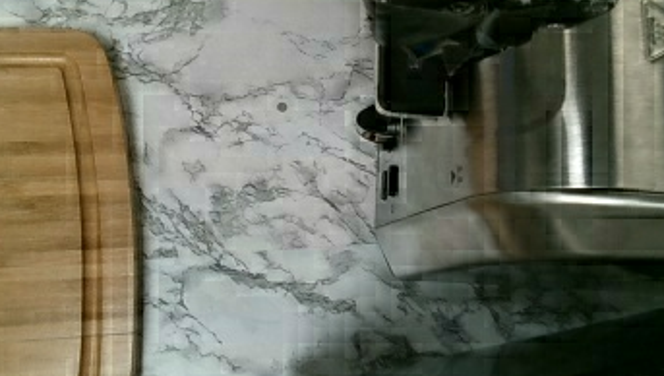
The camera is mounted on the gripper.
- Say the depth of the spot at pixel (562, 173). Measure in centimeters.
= 19.5
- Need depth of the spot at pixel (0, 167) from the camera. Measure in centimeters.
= 31.5
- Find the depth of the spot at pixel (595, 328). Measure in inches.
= 14.1
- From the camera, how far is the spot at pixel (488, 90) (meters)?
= 0.214
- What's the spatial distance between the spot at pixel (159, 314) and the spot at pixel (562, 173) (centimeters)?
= 23.2
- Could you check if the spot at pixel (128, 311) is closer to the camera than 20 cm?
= No
